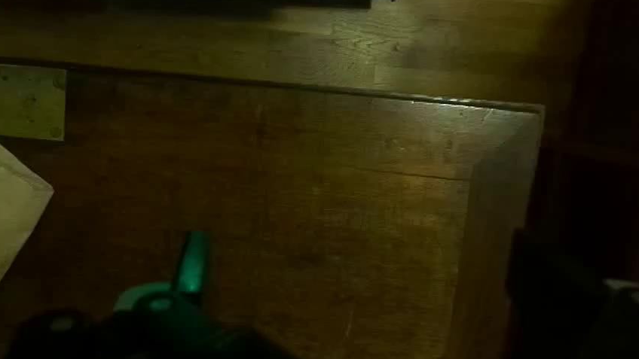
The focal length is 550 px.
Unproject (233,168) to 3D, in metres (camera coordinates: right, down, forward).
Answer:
(-0.082, -0.011, 0.521)

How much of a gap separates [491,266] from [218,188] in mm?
283

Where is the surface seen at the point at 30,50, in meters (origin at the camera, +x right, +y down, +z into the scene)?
(-0.639, -0.288, 1.166)

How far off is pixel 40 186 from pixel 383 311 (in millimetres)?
358

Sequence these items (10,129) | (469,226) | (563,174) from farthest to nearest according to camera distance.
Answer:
(563,174) > (469,226) > (10,129)

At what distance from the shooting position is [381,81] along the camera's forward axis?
4.205 ft

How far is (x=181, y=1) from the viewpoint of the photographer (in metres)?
1.19

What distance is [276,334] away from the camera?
1.819 ft

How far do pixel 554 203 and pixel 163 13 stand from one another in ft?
3.13

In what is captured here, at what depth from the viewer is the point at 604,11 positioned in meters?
1.25

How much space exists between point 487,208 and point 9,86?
1.534 feet

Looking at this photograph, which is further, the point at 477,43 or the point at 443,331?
the point at 477,43

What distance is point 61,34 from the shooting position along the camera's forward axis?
116.8cm

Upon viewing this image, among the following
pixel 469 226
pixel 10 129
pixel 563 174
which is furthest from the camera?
pixel 563 174

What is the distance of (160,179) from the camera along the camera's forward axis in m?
0.51

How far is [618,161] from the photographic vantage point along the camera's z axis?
1.10 metres

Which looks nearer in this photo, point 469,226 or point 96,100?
point 96,100

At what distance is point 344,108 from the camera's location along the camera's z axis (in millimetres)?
524

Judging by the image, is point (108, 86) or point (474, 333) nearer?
point (108, 86)

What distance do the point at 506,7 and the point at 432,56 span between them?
191 mm

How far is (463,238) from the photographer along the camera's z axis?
563 mm

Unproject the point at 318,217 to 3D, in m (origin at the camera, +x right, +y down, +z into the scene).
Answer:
(-0.002, 0.037, 0.540)

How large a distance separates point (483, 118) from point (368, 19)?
30.41 inches
